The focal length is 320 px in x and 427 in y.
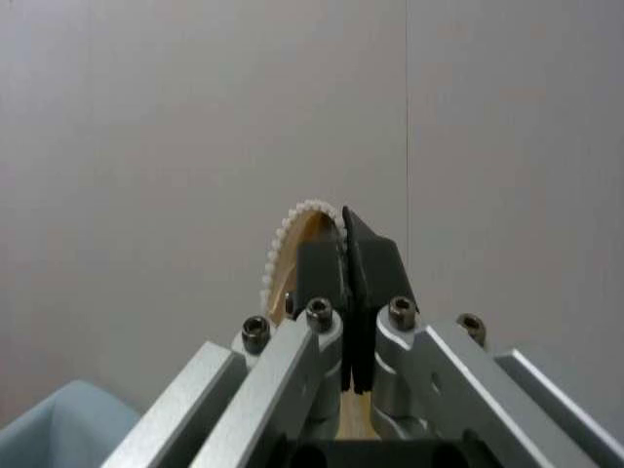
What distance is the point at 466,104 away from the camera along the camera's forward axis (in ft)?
1.599

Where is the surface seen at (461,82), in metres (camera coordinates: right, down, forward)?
(0.238, -0.180, 0.490)

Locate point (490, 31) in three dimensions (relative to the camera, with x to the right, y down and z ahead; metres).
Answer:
(0.272, -0.230, 0.468)

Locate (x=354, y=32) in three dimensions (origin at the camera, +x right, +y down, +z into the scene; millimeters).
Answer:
(83, -278, 574)

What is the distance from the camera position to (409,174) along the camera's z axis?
53.3cm

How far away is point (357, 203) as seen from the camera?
1.881ft

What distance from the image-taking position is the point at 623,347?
0.388 meters

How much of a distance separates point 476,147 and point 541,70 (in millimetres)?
109

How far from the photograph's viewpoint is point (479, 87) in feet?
1.567

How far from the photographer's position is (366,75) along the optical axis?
56.4 centimetres

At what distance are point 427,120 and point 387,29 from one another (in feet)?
0.463

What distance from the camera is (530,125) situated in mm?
443

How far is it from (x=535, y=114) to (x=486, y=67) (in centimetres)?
8.7

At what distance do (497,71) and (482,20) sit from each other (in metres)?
0.065

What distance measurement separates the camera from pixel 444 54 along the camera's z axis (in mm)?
503

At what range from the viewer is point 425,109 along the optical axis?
51.9cm
